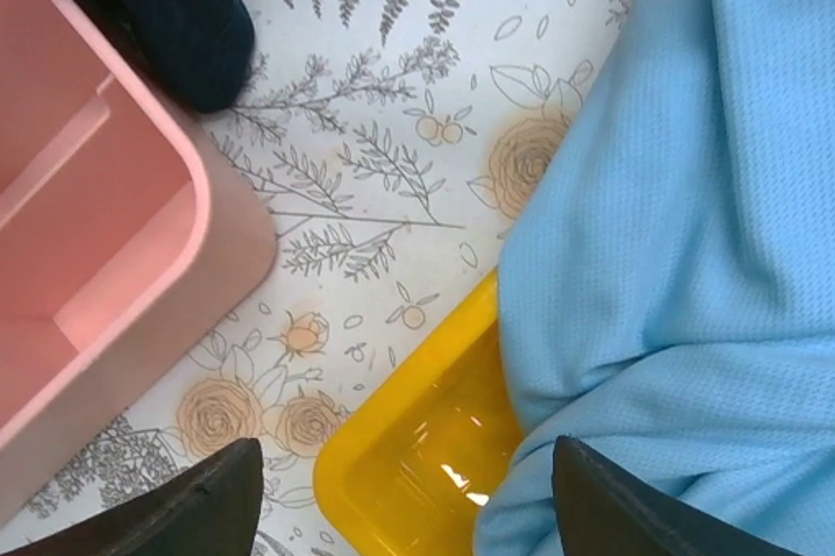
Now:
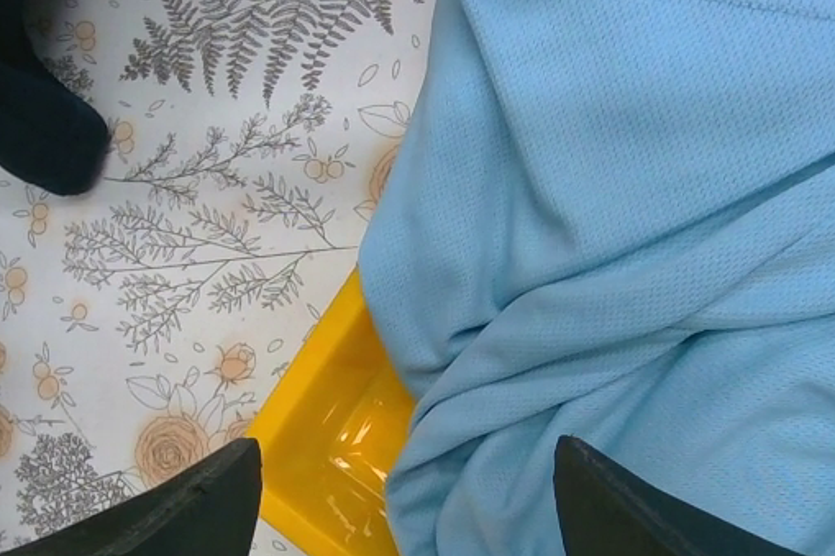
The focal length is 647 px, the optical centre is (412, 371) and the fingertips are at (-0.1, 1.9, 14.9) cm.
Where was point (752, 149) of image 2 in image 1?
out of view
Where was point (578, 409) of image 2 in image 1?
[726, 480]
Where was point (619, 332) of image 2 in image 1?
[817, 419]
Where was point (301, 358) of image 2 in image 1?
[410, 363]
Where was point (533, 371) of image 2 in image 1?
[685, 432]
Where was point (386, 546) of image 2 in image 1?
out of view
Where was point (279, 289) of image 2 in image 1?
[367, 259]
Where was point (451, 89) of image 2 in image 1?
[662, 87]
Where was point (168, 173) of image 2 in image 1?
[253, 100]
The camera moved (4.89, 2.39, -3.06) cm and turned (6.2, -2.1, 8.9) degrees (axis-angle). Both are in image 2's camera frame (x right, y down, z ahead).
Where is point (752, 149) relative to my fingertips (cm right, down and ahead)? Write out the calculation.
Match in image 1: out of view, so can't triangulate
Estimated depth ≈ 16.6 cm
Right of the camera ≈ 8.9 cm
Down from the camera ≈ -5.8 cm
From the fingertips = (right, down, depth) - fingertips = (8.9, -5.8, 16.6) - (-0.1, 1.9, 14.9) = (9.0, -7.7, 1.7) cm
Between the fingers? no
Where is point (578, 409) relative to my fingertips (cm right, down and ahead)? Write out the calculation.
Match in image 1: (726, 480)
Lens distortion: small
Without the rotation = (726, 480) rotated by (-6.2, 2.1, -8.9) degrees = (782, 502)
Disparity in x = 782 - 578 = 204 px
Pixels from centre = 782 - 412 = 370 px
Depth = (focal length × move right - pixels from centre × move ahead) / disparity = (647 × 4.89 - 370 × (-3.06)) / 204 = (3163.83 - (-1132.2)) / 204 = 4296.03 / 204 = 21.1 cm
Right of the camera = (x - centre x) × depth / focal length = (578 - 412) × 21.1 / 647 = 5.4 cm
Down from the camera = (y - centre y) × depth / focal length = (409 - 371) × 21.1 / 647 = 1.2 cm
From the fingertips = (right, down, depth) - fingertips = (5.4, 1.2, 21.1) - (-0.1, 1.9, 14.9) = (5.5, -0.7, 6.2) cm
Between the fingers? no
